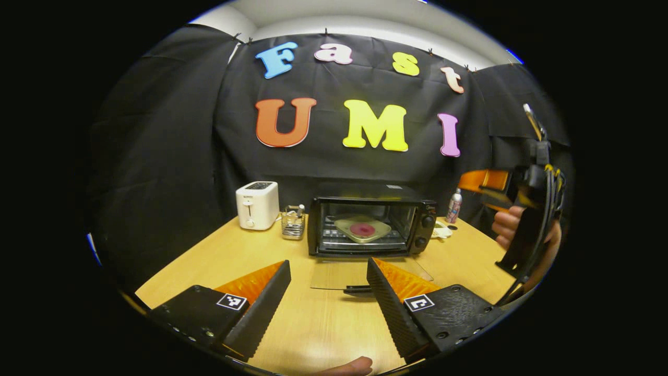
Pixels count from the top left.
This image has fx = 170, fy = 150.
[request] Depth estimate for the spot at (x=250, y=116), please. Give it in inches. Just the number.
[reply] 28.3
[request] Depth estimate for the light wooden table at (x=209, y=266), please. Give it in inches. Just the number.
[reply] 12.3
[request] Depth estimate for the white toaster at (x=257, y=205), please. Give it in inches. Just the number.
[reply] 20.4
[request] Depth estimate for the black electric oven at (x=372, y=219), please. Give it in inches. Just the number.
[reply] 21.7
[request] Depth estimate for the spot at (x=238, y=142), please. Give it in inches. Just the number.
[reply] 29.4
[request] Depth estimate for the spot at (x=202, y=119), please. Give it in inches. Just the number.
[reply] 22.9
